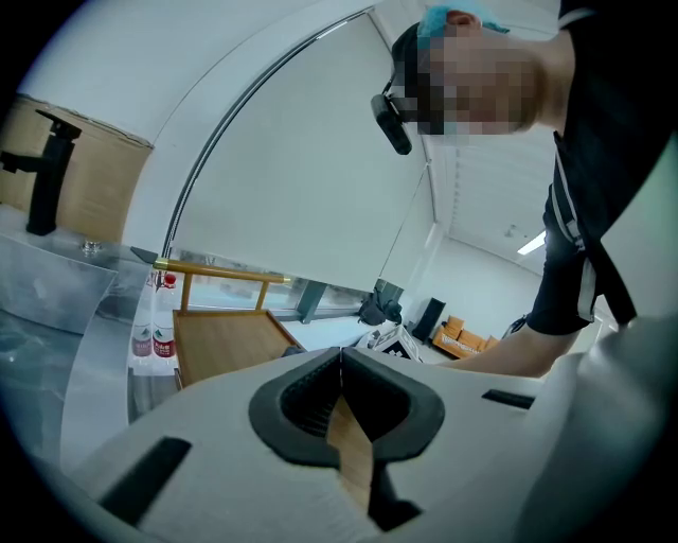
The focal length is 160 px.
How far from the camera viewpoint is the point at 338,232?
1.024 metres

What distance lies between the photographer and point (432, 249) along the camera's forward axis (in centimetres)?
326.2

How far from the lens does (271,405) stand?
0.045m

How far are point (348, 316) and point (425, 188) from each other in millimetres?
2093

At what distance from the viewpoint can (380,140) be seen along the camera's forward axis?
0.968 m

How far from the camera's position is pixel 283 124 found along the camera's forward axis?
50.8 centimetres

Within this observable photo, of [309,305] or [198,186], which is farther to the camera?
[309,305]

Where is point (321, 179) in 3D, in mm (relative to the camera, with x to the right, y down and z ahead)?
(-81, -458, 770)

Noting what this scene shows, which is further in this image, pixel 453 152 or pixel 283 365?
pixel 453 152

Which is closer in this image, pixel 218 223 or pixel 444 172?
pixel 218 223

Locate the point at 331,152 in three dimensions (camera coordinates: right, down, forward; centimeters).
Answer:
(-3.2, -60.8, 73.4)

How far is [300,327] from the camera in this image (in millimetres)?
1080

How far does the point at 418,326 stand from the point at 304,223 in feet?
12.057

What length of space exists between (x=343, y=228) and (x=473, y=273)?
3910 millimetres

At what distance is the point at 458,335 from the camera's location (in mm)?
3009

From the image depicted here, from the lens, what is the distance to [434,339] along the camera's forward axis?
10.078 feet

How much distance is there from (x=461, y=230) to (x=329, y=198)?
13.487ft

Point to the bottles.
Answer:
[163, 346]
